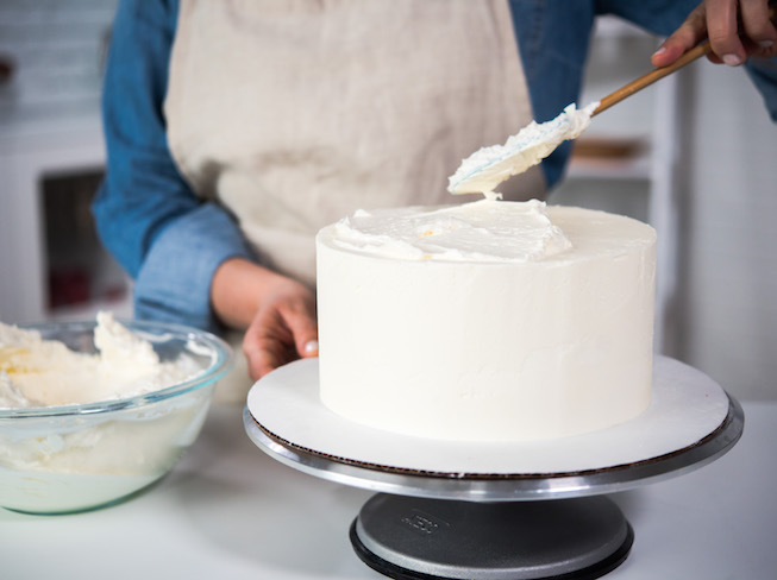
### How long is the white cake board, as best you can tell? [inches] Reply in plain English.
The longest side of the white cake board is approximately 11.7 inches.

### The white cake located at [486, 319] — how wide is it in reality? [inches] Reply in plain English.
The breadth of the white cake located at [486, 319] is about 8.2 inches.

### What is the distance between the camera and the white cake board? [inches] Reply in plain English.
Relative to the camera, the white cake board sits at a depth of 30.8 inches.

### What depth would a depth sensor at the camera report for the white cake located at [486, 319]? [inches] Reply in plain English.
The distance from the camera to the white cake located at [486, 319] is 31.7 inches.

